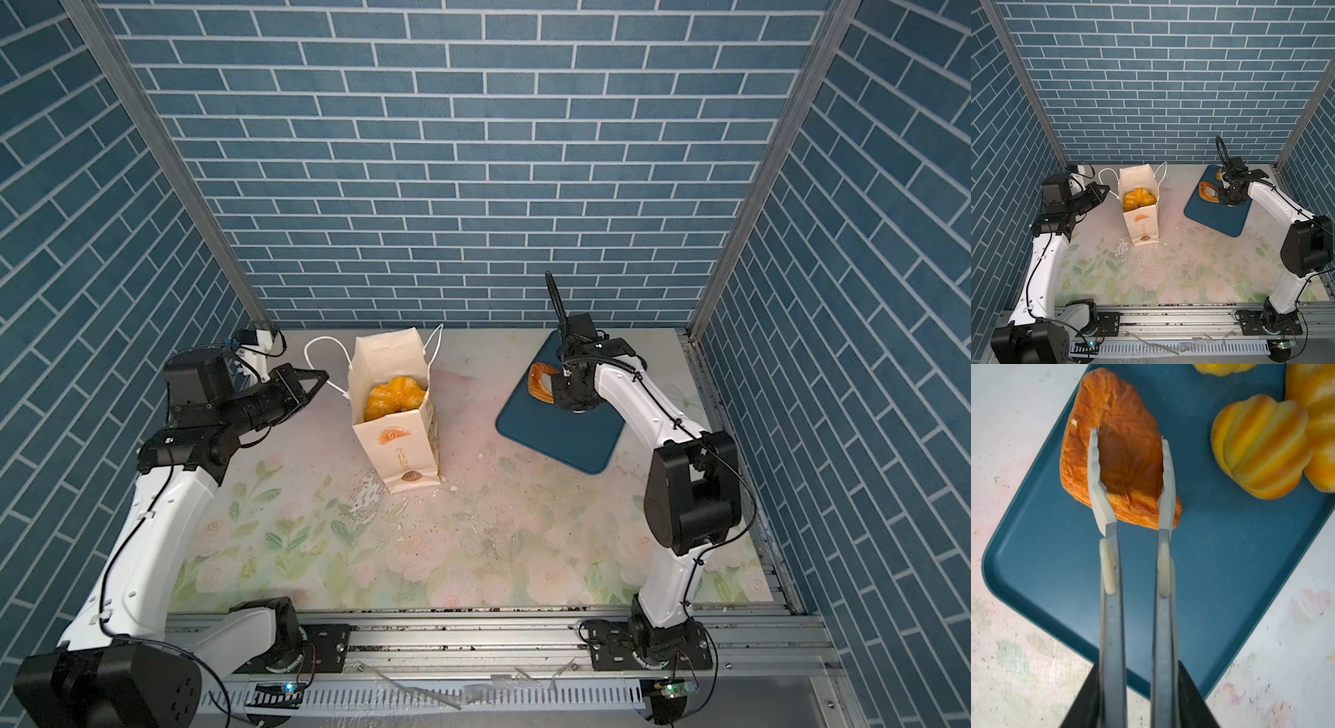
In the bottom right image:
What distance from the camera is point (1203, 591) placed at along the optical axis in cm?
22.1

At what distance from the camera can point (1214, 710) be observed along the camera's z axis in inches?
9.14

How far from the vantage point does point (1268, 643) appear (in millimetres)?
236

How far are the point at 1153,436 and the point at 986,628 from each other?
0.249 m

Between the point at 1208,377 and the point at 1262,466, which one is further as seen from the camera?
the point at 1208,377

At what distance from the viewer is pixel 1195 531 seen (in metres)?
0.218

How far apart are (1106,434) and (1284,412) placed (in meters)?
0.142

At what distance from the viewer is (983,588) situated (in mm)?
205

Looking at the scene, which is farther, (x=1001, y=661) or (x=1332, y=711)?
(x=1332, y=711)

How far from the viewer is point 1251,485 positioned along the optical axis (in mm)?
200

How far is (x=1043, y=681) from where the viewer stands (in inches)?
8.40

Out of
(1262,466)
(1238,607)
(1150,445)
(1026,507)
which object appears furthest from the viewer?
(1238,607)

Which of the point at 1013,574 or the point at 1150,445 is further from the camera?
the point at 1013,574

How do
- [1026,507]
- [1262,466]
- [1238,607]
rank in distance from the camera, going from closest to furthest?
[1262,466] → [1026,507] → [1238,607]

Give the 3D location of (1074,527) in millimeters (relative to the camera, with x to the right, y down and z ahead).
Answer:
(-82, -17, 208)

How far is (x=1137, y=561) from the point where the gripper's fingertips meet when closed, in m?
0.128

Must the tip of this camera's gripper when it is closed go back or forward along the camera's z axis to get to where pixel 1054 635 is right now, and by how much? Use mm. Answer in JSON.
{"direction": "forward", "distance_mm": 106}

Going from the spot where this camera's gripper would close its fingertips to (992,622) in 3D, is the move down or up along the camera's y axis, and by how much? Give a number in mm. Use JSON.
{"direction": "down", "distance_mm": 24}

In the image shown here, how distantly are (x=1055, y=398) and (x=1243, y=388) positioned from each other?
0.189m

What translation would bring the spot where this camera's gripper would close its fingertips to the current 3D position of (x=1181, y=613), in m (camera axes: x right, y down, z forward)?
(0.039, 0.014, 0.129)

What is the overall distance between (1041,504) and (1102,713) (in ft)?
0.638

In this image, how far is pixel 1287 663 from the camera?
0.782 ft

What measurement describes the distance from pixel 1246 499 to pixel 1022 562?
242mm

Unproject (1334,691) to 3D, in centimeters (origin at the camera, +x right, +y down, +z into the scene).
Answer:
(20.4, 15.5, 24.5)

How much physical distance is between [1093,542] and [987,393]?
17.9cm

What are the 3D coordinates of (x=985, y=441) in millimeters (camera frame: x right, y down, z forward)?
(-175, -101, 202)

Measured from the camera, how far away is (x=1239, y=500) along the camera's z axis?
0.221 m
